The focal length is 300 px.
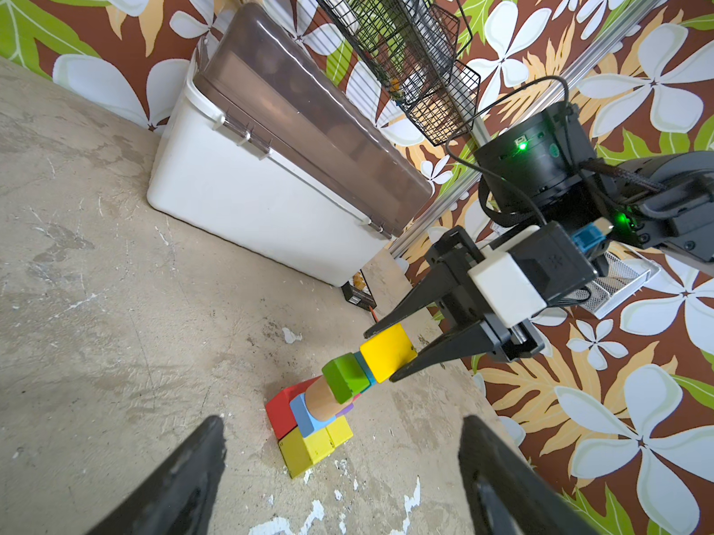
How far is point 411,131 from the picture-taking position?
2.306 ft

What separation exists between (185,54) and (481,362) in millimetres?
861

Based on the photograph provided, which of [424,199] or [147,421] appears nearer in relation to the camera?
[147,421]

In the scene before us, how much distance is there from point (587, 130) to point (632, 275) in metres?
0.340

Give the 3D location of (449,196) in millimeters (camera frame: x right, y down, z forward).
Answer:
(277, -201, 921)

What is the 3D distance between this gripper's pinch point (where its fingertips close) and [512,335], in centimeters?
17.0

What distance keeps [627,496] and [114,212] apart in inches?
36.74

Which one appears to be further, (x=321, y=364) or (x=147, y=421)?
(x=321, y=364)

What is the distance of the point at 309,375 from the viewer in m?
0.340

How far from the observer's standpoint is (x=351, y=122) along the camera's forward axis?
0.335 m

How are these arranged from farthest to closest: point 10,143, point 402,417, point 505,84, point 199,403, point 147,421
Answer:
point 505,84 > point 402,417 > point 10,143 > point 199,403 > point 147,421

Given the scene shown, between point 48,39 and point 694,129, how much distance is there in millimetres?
1088

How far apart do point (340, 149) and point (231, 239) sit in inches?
6.80

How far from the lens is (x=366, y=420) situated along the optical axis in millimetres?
361

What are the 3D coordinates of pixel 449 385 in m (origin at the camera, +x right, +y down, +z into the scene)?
(0.180, 0.218, 0.605)

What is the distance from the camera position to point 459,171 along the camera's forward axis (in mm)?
889

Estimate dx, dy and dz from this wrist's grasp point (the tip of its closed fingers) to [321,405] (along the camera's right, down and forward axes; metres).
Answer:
(-0.023, 0.054, 0.145)

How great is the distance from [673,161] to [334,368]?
0.273 meters

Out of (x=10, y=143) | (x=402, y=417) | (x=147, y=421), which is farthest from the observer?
(x=402, y=417)

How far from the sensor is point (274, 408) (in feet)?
0.866

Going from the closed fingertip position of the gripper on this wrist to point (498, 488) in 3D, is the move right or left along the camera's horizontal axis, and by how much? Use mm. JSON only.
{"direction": "right", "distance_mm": 40}

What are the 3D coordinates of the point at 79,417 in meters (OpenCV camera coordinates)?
(-0.168, 0.084, 0.173)

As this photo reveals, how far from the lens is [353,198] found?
1.290 feet

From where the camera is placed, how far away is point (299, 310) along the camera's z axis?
1.325 feet

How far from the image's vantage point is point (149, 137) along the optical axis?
41.1cm

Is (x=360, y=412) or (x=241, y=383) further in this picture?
(x=360, y=412)

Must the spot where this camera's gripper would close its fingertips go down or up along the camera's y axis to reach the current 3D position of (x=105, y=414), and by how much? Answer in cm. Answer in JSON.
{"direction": "down", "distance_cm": 3.8}
